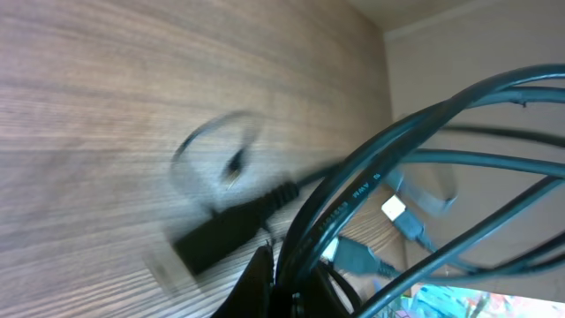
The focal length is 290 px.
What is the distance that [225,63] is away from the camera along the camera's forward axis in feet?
1.333

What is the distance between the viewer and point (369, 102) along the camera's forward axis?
2.548 ft

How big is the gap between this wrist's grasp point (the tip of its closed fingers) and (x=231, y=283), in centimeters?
32.0

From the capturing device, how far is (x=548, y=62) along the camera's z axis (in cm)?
67.1

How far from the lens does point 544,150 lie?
67.7 cm

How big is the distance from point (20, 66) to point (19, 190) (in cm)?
10.3

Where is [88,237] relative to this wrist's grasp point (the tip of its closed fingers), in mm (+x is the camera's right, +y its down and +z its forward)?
(-178, 38, 166)

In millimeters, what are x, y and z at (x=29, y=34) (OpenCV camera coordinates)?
(-218, -107, 243)

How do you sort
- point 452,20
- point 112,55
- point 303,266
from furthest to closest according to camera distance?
point 452,20, point 112,55, point 303,266

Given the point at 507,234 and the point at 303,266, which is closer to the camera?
the point at 303,266

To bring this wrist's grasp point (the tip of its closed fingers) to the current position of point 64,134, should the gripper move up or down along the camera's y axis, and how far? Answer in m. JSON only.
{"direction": "up", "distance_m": 0.056}

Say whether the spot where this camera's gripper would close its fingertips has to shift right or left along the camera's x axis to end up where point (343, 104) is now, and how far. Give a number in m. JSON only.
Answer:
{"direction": "right", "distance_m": 0.142}

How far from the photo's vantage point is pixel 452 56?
0.797 metres

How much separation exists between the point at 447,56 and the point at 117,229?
35.28 inches

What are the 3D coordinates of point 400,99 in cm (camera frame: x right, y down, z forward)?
(36.6, -18.9, 89.1)

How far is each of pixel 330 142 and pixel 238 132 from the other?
9.91 inches

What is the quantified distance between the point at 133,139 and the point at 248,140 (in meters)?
0.165

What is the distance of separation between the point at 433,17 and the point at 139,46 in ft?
2.740

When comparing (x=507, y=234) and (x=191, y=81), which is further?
(x=507, y=234)

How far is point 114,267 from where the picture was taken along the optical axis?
10.85 inches

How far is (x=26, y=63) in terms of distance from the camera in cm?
24.0

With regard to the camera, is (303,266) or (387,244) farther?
(387,244)

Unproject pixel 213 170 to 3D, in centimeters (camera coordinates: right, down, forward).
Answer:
(-9.1, 1.3, 37.4)

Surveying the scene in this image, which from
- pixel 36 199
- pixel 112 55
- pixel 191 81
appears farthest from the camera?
pixel 191 81

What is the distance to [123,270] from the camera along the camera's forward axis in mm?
281

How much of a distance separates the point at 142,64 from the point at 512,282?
0.933m

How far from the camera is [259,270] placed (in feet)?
0.242
